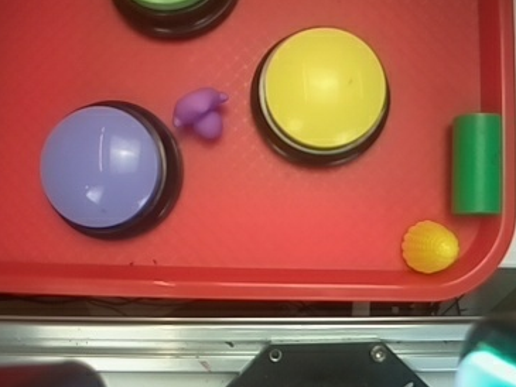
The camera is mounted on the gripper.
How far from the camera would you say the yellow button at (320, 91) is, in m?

0.266 metres

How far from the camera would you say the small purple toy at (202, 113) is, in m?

0.272 metres

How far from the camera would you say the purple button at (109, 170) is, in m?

0.265 metres

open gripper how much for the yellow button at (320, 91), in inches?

2.9 inches

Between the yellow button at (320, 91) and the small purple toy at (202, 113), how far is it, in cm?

6.9 centimetres

